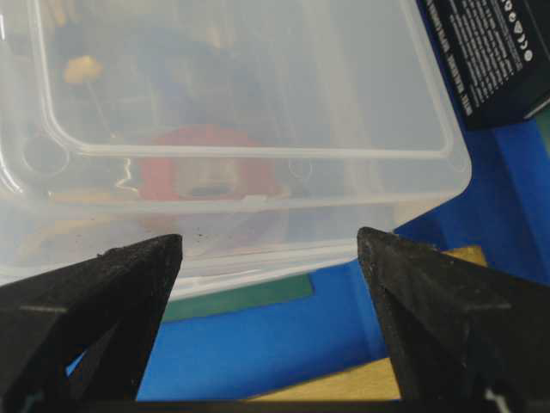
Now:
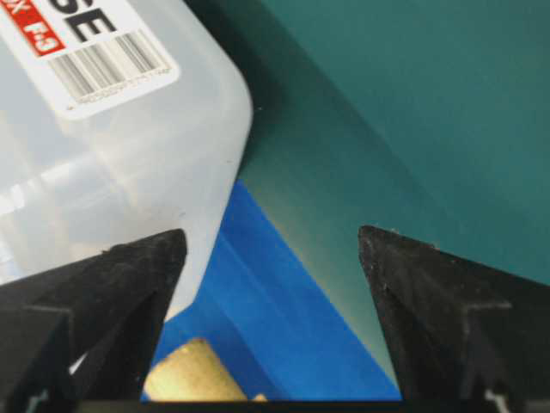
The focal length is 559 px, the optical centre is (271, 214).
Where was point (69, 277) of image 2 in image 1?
on the gripper
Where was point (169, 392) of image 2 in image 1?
hidden
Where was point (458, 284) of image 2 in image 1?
on the gripper
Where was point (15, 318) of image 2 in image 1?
on the gripper
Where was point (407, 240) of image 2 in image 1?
on the gripper
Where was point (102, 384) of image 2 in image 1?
on the gripper
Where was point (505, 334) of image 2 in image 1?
on the gripper
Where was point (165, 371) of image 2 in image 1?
hidden
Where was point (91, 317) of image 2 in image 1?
on the gripper
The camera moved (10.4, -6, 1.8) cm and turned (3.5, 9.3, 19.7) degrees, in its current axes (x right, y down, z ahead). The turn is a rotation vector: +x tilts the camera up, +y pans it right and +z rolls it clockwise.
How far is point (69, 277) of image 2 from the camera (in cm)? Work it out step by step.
Same point in image 1: it moves with the camera, so can't triangulate
Estimated depth ≈ 10.6 cm
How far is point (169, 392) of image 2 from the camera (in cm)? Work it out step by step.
Same point in image 1: hidden, so can't triangulate
Estimated depth ≈ 27.6 cm
